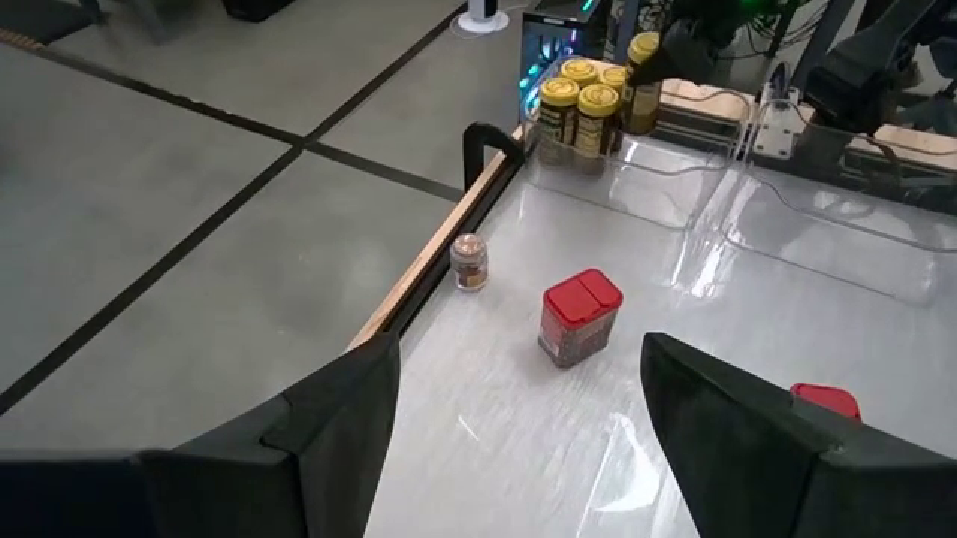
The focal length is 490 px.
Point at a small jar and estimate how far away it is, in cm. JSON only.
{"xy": [470, 248], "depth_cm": 51.5}
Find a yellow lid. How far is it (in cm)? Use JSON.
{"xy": [600, 96], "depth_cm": 59.1}
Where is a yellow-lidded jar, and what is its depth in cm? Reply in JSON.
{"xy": [576, 69], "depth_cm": 63.2}
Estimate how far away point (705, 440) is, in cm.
8.1
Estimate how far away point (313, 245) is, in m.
1.781
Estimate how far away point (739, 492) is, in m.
0.073
